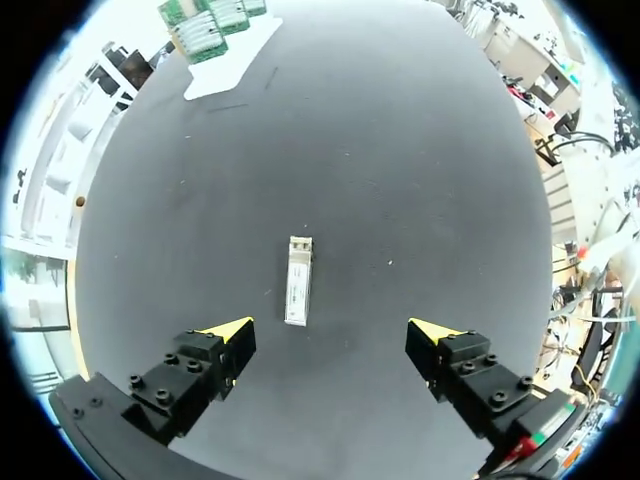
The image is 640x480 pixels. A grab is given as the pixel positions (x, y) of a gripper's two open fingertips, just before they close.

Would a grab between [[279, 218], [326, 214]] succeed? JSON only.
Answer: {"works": false, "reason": "misses"}

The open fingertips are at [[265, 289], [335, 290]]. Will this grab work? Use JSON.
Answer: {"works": true}

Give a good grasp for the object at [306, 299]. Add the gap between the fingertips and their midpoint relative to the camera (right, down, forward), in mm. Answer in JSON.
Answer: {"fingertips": [[271, 279], [327, 283]], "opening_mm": 37, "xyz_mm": [-19, 24, 132]}

